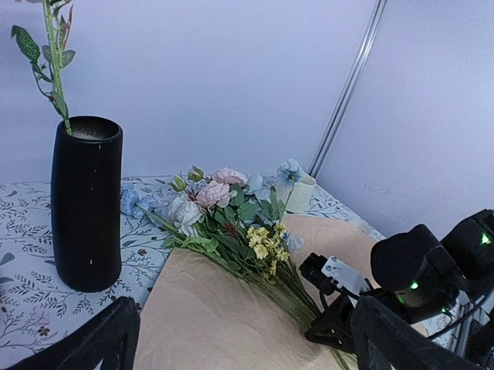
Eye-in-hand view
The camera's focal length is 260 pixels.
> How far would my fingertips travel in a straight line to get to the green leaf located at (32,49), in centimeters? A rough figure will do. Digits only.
26
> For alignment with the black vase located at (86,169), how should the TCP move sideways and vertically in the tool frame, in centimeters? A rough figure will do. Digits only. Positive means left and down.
+15, +0
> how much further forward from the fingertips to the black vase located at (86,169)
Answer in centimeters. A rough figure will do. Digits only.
14
